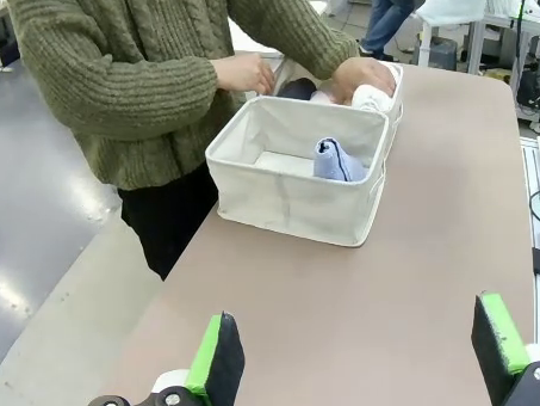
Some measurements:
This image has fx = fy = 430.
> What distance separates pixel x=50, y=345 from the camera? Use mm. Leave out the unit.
1582
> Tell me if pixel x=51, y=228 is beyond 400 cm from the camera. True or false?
False.
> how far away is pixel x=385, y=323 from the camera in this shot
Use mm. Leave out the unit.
606
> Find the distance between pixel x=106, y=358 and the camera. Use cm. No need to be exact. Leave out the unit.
153
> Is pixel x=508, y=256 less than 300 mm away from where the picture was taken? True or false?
False.
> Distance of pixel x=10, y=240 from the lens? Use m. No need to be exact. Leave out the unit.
2.09
